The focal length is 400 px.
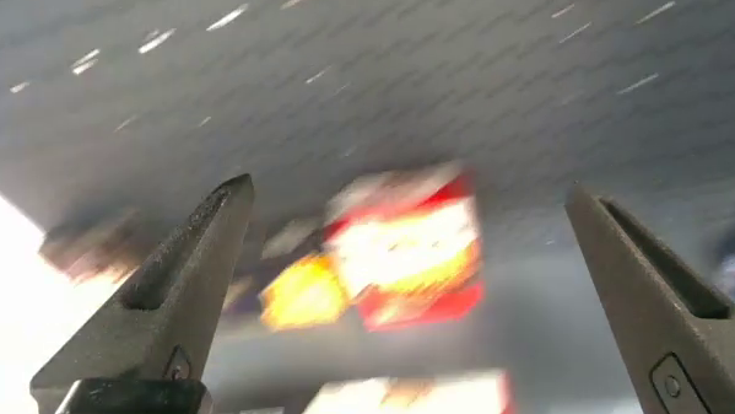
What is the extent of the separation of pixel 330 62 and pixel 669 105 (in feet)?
0.958

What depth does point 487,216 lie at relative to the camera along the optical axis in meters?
0.422

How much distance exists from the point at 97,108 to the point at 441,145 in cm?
29.7

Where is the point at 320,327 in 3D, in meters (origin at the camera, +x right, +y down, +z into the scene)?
(-0.050, 0.130, 0.435)

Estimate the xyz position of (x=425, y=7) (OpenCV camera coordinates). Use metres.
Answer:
(0.042, -0.145, 0.294)

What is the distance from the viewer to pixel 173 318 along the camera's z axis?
0.077m

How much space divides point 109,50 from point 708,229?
576mm

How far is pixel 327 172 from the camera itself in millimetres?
386

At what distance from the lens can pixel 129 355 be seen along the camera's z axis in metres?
0.068

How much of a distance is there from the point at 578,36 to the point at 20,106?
0.456 meters

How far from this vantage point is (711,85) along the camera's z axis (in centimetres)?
32.8

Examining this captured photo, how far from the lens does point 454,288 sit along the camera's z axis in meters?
0.390

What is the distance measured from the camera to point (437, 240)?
341 mm

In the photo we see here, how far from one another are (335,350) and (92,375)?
371 mm

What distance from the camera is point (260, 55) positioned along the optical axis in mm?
315

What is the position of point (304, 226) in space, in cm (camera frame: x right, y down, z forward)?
(-6.0, 1.9, 39.6)

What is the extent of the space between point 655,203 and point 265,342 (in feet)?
1.440

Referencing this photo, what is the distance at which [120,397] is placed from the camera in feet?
0.205
